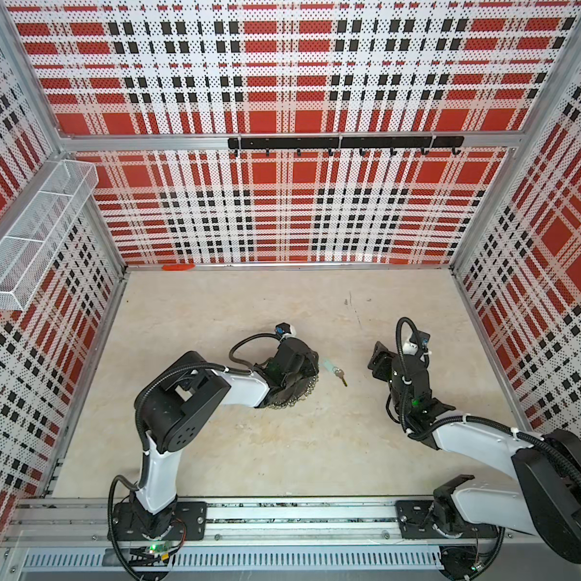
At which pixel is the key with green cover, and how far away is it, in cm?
(338, 372), 97.9 cm
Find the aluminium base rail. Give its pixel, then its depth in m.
(248, 539), 0.733 m
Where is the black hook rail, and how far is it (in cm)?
(423, 143), 89.8 cm
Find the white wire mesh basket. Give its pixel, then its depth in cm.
(4, 279), 70.0 cm
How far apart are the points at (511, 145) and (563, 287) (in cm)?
39.6
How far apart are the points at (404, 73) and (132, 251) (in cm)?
96.8
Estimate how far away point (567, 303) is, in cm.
81.2
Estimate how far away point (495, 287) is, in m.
1.070
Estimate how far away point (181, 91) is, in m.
0.845
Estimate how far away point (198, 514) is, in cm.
75.0
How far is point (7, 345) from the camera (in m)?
0.758
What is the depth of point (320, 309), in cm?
112.7
